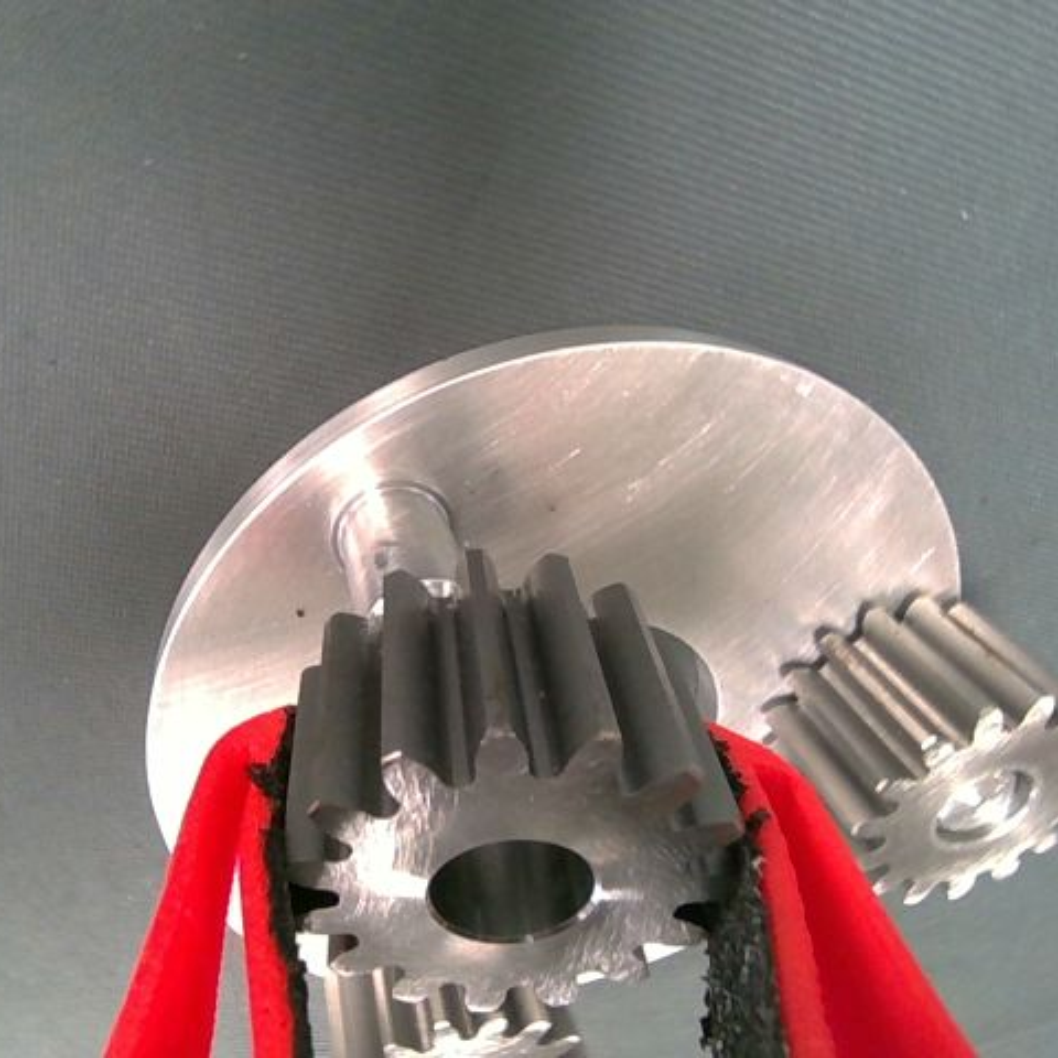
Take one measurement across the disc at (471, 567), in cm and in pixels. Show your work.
True size ≈ 11.8 cm
Opposite edges: (167, 624), (932, 481)
Size in the image = √((932 - 167)² + (624 - 481)²) = 778 px
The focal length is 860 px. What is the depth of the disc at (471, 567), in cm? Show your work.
Depth = focal length × true size / size in the image = 860 × 11.8 / 778 = 13.0 cm
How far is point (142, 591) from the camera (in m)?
0.122
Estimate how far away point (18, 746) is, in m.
0.131
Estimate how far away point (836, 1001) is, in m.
0.065
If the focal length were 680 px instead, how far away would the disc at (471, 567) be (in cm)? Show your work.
Depth = focal length × true size / size in the image = 680 × 11.8 / 778 = 10.3 cm
